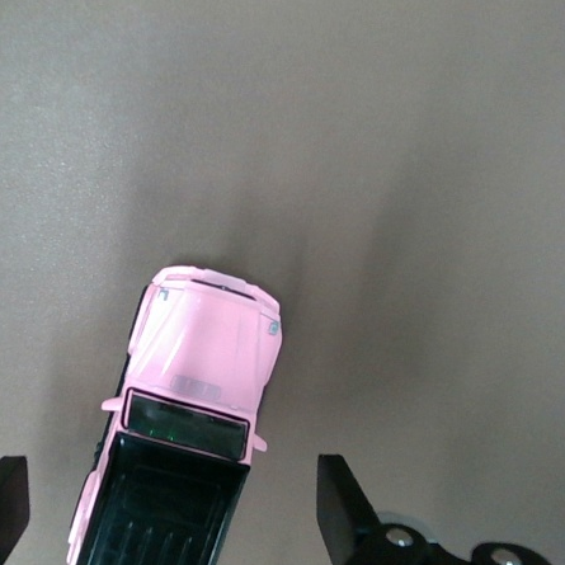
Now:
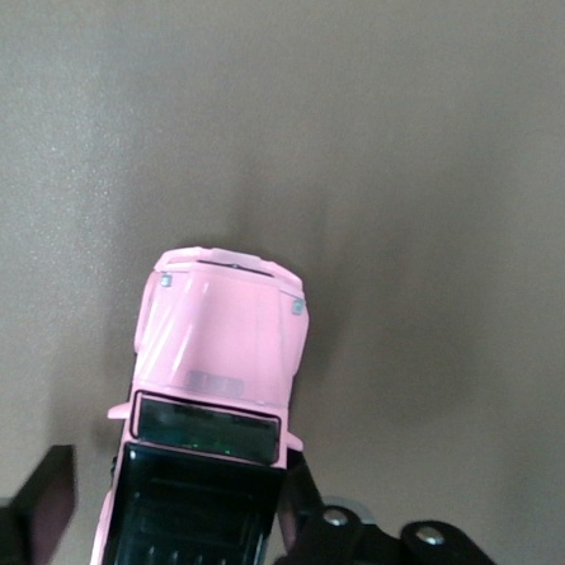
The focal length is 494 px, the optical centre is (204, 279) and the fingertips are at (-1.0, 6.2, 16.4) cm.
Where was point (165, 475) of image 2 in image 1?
[148, 462]
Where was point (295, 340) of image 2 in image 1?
[268, 356]
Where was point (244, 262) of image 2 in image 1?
[231, 284]
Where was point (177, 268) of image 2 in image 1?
[173, 285]
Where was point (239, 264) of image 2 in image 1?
[227, 286]
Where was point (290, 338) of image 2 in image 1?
[264, 354]
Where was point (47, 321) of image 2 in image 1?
[43, 316]
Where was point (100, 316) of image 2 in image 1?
[92, 316]
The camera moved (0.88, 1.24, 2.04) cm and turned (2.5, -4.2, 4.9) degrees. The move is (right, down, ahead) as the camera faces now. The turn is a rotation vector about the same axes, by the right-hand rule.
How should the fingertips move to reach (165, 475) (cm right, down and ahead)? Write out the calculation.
Match in image 1: (148, 462)
Lens distortion: small
Without the rotation = (148, 462) rotated by (-2.5, 4.2, -4.9) degrees = (201, 489)
Parallax in x = 201 − 165 = 36 px
Pixels from centre = 201 − 204 = -3 px
Depth = (focal length × move right − pixels from centre × move ahead) ÷ parallax = (494 × 0.88 − (-3) × 2.04) ÷ 36 = (434.72 − (-6.12)) ÷ 36 = 440.84 ÷ 36 = 12.2 cm
Right of the camera = (x − centre x) × depth ÷ focal length = (165 − 204) × 12.2 ÷ 494 = -1.0 cm
Down from the camera = (y − centre y) × depth ÷ focal length = (475 − 279) × 12.2 ÷ 494 = 4.8 cm
Offset = (right, down, depth) − fingertips = (-1.0, 4.8, 12.2) − (-1.0, 6.2, 16.4) = (0.0, -1.4, -4.2) cm
Between the fingers? maybe
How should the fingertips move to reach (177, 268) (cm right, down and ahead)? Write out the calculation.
Match in image 1: (173, 285)
Lens distortion: small
Without the rotation = (173, 285) rotated by (-2.5, 4.2, -4.9) degrees = (211, 308)
Parallax in y = 308 − 268 = 40 px
Pixels from centre = 308 − 279 = 29 px
Depth = (focal length × move down − pixels from centre × move ahead) ÷ parallax = (494 × 1.24 − 29 × 2.04) ÷ 40 = (612.56 − 59.16) ÷ 40 = 553.4 ÷ 40 = 13.8 cm
Right of the camera = (x − centre x) × depth ÷ focal length = (177 − 204) × 13.8 ÷ 494 = -0.8 cm
Down from the camera = (y − centre y) × depth ÷ focal length = (268 − 279) × 13.8 ÷ 494 = -0.3 cm
Offset = (right, down, depth) − fingertips = (-0.8, -0.3, 13.8) − (-1.0, 6.2, 16.4) = (0.2, -6.5, -2.6) cm
Between the fingers? no
